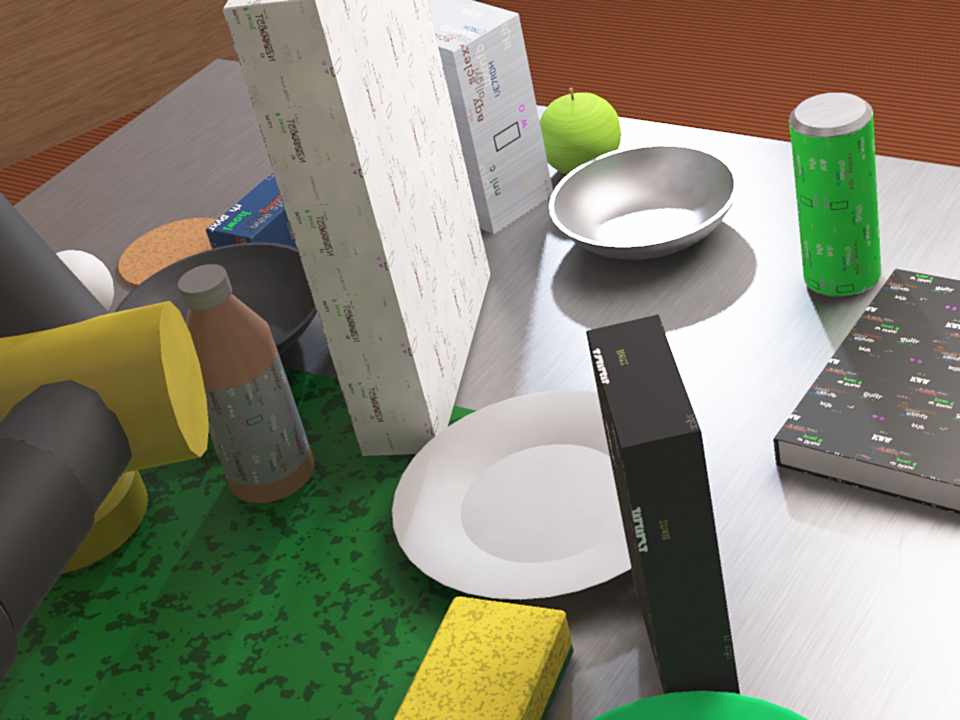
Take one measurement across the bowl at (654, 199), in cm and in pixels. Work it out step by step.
True size ≈ 13.9 cm
Endpoints: (552, 218), (737, 185)
Size in pixels = √((737 − 552)² + (218 − 185)²) = 188 px
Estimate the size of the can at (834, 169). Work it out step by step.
True size ≈ 14.0 cm
Endpoints: (829, 93), (843, 297)
Size in pixels = √((843 − 829)² + (297 − 93)²) = 204 px
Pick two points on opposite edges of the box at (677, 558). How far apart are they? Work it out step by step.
True size ≈ 19.6 cm
Endpoints: (631, 320), (703, 690)
Size in pixels = √((703 − 631)² + (690 − 320)²) = 377 px
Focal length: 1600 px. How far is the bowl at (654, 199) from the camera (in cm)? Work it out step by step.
Distance = focal length × true size / size in pixels = 1600 × 13.9 / 188 = 118.3 cm
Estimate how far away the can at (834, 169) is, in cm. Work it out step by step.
Distance = focal length × true size / size in pixels = 1600 × 14.0 / 204 = 109.8 cm
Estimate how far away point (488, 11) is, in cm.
119.7
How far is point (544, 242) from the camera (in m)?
1.226
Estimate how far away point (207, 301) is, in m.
0.961
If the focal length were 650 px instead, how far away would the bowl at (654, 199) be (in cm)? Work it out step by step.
Distance = focal length × true size / size in pixels = 650 × 13.9 / 188 = 48.1 cm
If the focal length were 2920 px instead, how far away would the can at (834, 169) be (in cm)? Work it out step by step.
Distance = focal length × true size / size in pixels = 2920 × 14.0 / 204 = 200.4 cm
